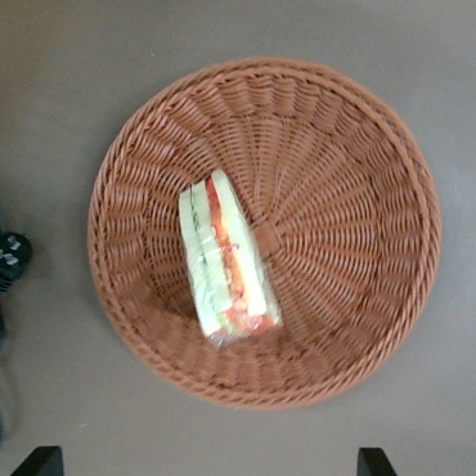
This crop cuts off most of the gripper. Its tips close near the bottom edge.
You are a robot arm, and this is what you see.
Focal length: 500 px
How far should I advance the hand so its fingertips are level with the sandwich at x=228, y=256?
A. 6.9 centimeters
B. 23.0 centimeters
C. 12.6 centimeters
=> B
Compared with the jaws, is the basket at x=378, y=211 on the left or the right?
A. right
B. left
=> A
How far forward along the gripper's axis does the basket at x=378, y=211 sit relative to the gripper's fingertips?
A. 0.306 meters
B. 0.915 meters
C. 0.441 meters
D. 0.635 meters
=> A
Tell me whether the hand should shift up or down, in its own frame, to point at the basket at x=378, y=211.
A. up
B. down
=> A
